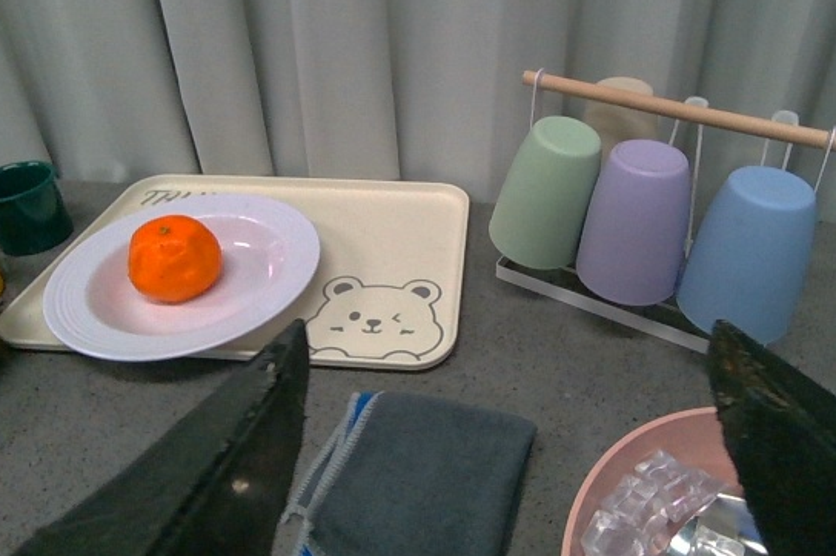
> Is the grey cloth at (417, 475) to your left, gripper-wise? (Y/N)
Y
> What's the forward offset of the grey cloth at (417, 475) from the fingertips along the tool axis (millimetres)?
162 millimetres
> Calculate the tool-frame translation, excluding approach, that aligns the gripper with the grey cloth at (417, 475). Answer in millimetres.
left by 26 millimetres and down by 264 millimetres
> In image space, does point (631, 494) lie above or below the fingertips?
below
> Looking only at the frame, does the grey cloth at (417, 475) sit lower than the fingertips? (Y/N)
Y
